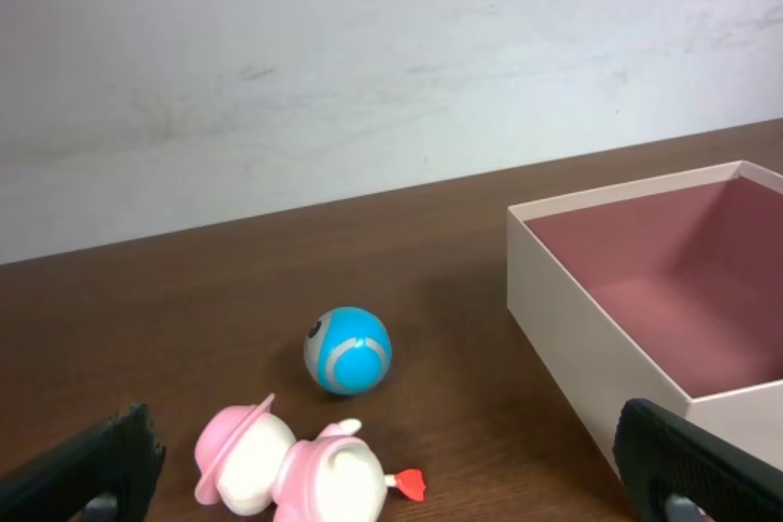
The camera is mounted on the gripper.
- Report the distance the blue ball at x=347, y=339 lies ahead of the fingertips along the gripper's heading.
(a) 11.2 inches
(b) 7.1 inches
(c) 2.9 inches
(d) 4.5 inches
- b
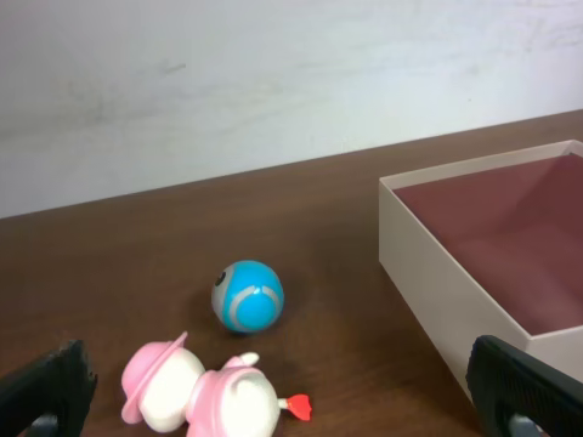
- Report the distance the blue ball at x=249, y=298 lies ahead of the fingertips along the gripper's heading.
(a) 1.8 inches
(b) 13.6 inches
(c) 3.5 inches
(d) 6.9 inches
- d
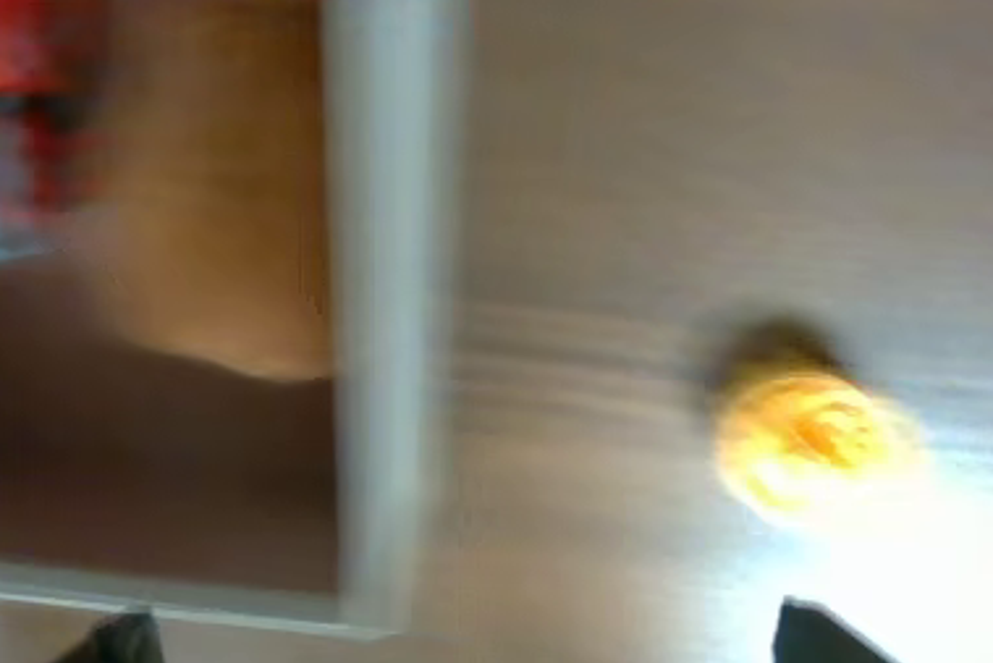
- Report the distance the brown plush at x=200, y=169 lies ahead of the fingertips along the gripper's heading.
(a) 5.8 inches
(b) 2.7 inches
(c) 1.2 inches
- a
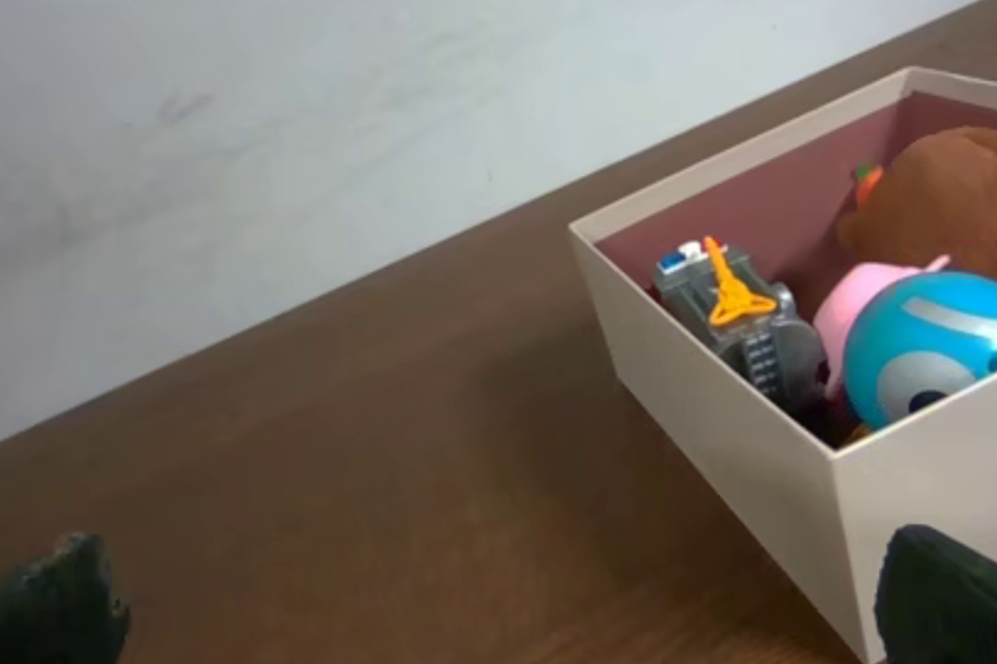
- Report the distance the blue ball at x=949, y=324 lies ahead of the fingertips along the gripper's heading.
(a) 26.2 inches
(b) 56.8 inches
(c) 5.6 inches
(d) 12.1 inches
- c
